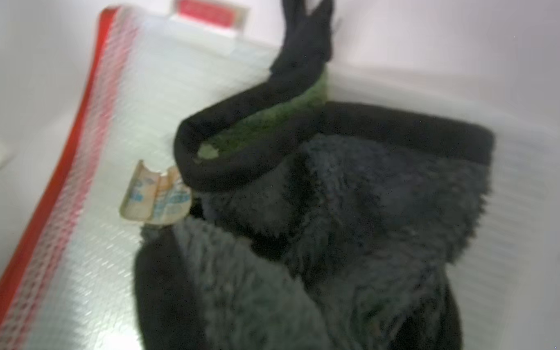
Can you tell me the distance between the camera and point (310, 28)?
100 millimetres

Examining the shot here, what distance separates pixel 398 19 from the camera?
0.339ft

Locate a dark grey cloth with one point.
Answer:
[331,257]

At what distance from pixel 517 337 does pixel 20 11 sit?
0.746 feet

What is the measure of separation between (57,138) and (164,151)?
0.049 m

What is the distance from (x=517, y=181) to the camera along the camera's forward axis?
0.101m

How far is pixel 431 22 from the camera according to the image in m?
0.102

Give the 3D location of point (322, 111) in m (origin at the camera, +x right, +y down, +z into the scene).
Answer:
(0.014, -0.020, 0.095)

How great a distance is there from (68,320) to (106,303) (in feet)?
0.057

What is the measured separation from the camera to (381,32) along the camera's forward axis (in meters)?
0.104

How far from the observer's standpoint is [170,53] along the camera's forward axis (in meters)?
0.108

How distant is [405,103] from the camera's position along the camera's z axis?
0.336 feet

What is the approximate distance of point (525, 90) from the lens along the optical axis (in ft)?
0.327

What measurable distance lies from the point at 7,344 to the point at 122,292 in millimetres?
53

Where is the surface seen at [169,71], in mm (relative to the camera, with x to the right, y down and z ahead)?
(-46, -40, 108)
